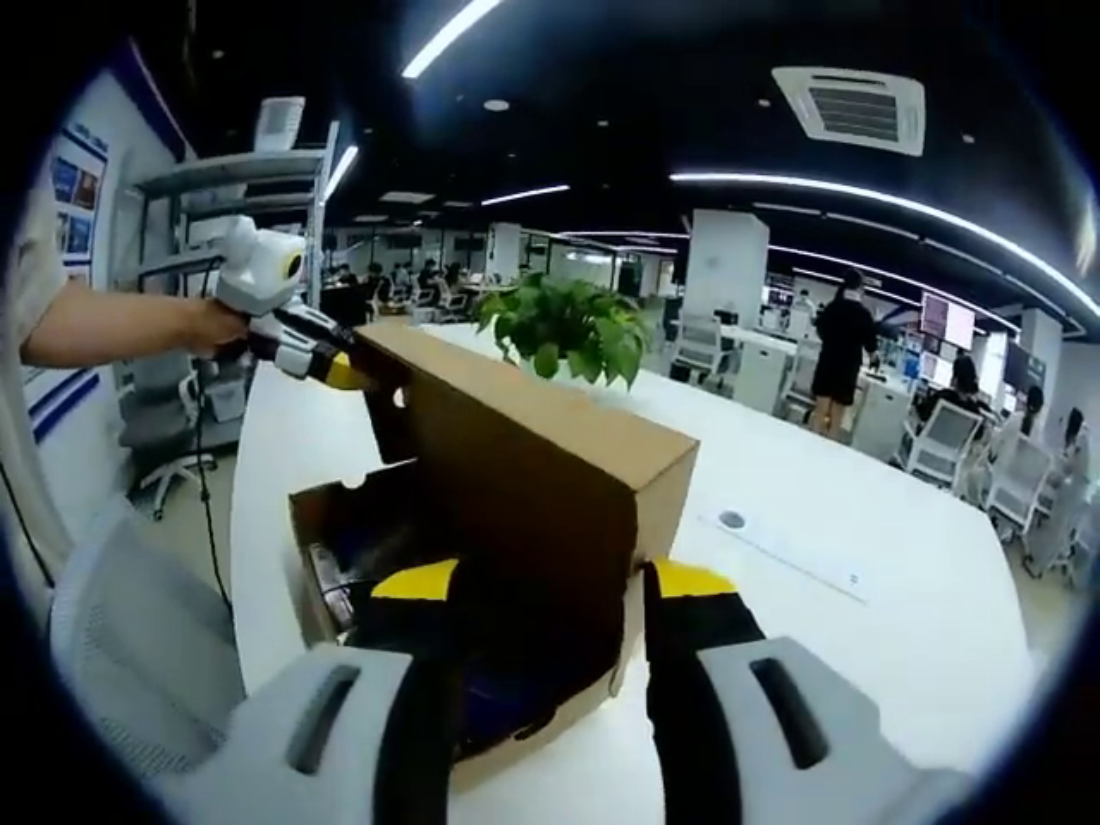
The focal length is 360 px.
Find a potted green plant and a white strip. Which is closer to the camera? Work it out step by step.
Potted green plant: at (578, 327), depth ≈ 67.8 cm
White strip: at (808, 181), depth ≈ 259.5 cm
Depths: 67.8 < 259.5
Closer: potted green plant
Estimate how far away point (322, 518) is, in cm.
30.9
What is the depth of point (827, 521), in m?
0.441
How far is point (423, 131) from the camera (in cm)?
295.2
